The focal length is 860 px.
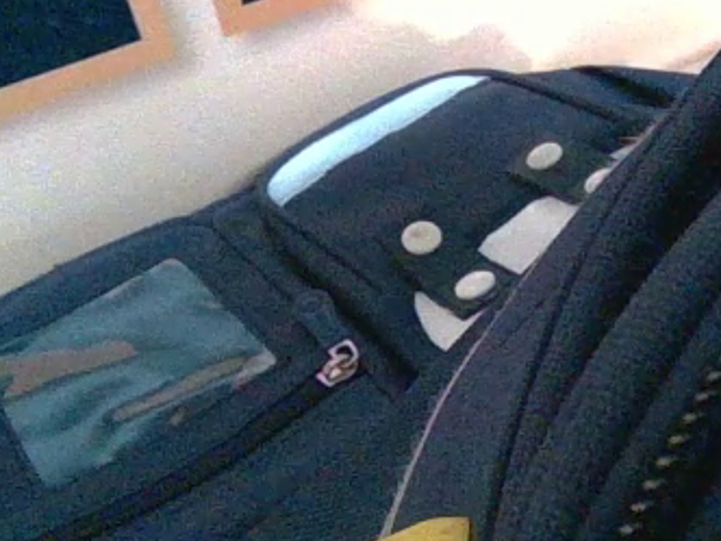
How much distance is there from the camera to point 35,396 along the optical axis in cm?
32.2

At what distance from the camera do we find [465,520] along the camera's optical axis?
8.9cm

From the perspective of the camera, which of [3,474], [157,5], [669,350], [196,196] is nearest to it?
[669,350]

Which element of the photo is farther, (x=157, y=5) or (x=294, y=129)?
(x=294, y=129)

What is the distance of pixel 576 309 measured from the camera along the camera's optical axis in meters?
0.084

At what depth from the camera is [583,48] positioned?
464 millimetres

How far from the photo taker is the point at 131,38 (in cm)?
35.3

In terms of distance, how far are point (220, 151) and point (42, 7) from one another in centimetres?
9.7

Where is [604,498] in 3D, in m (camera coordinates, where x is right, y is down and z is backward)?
(0.019, 0.018, -0.066)

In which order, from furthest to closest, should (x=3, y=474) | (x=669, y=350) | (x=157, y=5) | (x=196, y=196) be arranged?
1. (x=196, y=196)
2. (x=157, y=5)
3. (x=3, y=474)
4. (x=669, y=350)

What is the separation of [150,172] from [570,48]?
23.0 cm

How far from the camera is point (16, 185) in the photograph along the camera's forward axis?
36.7cm

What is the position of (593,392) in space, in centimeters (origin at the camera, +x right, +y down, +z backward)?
(2.0, 1.0, -7.1)

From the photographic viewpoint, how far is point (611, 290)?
0.083 m

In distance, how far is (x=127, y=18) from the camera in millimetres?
347

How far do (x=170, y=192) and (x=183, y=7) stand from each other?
0.279 feet

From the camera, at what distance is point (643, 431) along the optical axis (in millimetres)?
67

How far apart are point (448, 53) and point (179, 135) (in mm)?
137

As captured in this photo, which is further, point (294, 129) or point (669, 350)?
point (294, 129)

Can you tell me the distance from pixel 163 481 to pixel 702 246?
0.800 feet

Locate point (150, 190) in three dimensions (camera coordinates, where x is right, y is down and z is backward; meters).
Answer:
(-0.091, -0.036, -0.396)

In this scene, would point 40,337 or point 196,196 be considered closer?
point 40,337

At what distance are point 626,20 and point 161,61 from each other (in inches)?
10.15
